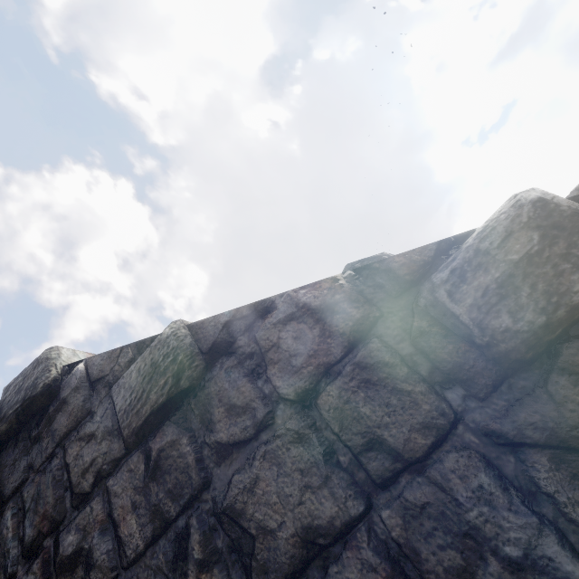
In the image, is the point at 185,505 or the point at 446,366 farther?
the point at 185,505

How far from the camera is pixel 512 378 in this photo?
100 centimetres

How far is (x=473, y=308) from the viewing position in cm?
108

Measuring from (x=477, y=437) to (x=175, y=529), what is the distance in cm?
139

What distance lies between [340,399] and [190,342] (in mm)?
958

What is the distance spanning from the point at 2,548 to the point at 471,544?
2749 millimetres

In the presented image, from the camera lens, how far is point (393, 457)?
1.08 meters

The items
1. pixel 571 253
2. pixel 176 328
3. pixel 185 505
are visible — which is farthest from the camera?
pixel 176 328

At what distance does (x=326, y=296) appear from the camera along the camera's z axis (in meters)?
1.45

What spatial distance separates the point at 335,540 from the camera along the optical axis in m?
1.06

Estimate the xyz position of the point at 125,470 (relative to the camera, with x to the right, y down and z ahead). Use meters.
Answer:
(-0.92, 1.02, 1.63)

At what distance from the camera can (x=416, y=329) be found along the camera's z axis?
1202 mm

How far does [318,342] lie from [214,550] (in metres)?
0.99

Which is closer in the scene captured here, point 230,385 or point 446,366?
point 446,366

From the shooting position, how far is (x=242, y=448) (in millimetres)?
1360

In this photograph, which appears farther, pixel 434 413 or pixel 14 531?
pixel 14 531

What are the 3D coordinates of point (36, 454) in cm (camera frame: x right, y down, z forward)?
(-179, 117, 204)

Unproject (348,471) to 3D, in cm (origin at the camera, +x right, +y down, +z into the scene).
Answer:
(23, 71, 112)

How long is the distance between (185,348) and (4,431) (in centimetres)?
180

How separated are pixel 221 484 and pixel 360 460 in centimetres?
68

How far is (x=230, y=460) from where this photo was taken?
1364 mm

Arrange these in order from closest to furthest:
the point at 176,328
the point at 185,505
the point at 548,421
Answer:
the point at 548,421, the point at 185,505, the point at 176,328

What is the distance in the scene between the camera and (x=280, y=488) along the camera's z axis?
3.99 ft
